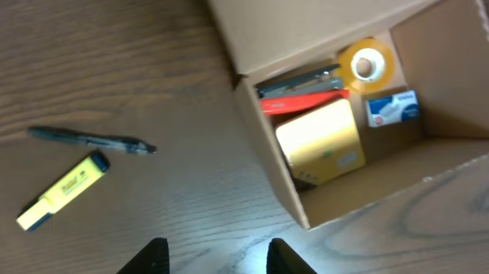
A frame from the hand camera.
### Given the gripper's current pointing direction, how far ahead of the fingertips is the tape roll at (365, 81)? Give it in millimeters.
231 mm.

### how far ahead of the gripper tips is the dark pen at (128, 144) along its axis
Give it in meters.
0.211 m.

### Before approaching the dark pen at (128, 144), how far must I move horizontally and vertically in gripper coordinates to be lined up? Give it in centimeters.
Left: 9.5 cm / down: 5.4 cm.

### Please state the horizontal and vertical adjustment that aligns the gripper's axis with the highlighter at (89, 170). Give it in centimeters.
Left: 13.6 cm / down: 7.7 cm.

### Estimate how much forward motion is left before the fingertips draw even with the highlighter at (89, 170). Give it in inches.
7.6 in.

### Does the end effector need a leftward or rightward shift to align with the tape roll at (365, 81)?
Right.

